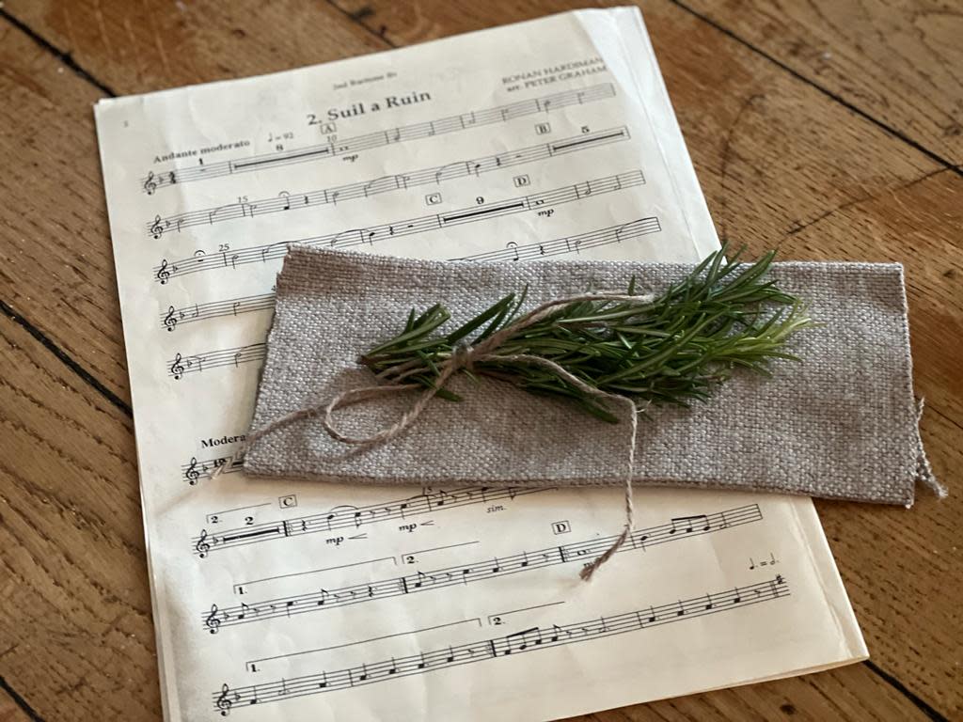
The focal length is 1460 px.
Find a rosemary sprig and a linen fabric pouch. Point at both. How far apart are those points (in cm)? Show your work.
Rosemary sprig: at (618, 337), depth ≈ 48.0 cm
Linen fabric pouch: at (566, 444), depth ≈ 48.3 cm
Gap across the image ≈ 3.9 cm
Depth gap = 48.3 - 48.0 = 0.3 cm
Straight-line distance = sqrt(gap across the image^2 + depth gap^2) = sqrt(3.9^2 + 0.3^2) = 3.9 cm
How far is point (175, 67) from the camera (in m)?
0.56
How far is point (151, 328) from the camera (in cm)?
51.2
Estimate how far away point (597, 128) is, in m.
0.54
